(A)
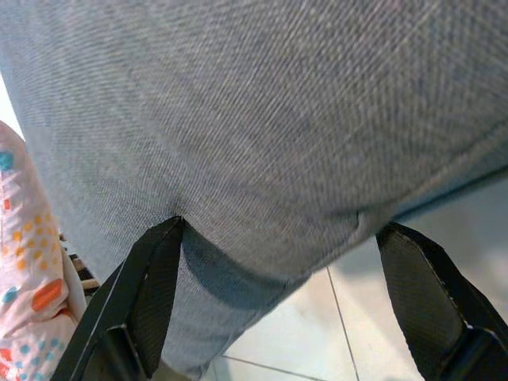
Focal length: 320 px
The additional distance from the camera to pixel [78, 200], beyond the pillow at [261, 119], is 71 millimeters.
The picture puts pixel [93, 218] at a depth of 137 millimeters.
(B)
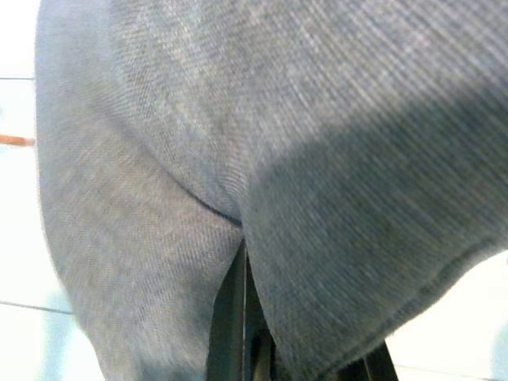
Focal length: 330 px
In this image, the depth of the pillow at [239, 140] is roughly 67 millimeters.
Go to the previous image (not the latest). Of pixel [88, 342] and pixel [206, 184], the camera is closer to pixel [88, 342].
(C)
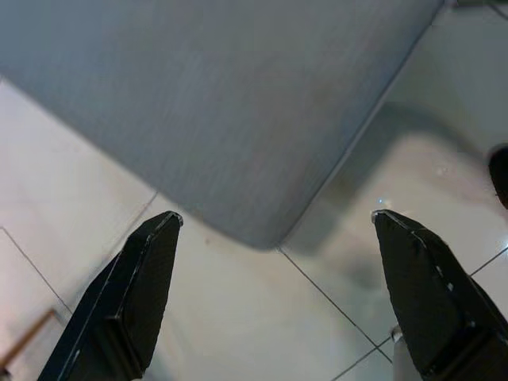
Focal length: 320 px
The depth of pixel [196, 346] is 825 millimeters.
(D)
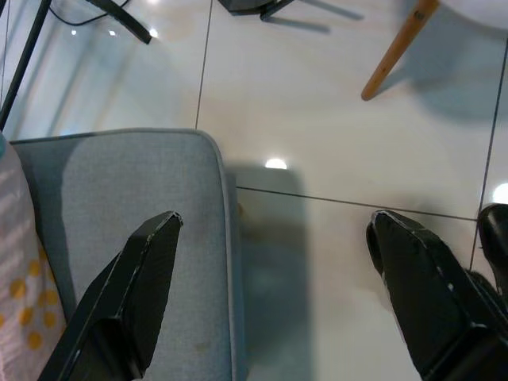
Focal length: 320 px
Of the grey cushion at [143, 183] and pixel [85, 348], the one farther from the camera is the grey cushion at [143, 183].
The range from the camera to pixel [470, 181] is 646 millimeters.
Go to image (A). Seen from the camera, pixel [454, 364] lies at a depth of 74 millimeters.
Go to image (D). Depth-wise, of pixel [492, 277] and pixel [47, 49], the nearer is pixel [492, 277].
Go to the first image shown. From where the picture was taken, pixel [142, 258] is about 82 millimeters away.
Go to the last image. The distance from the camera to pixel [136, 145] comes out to 360 millimeters.
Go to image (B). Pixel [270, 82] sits 60 millimeters from the camera.
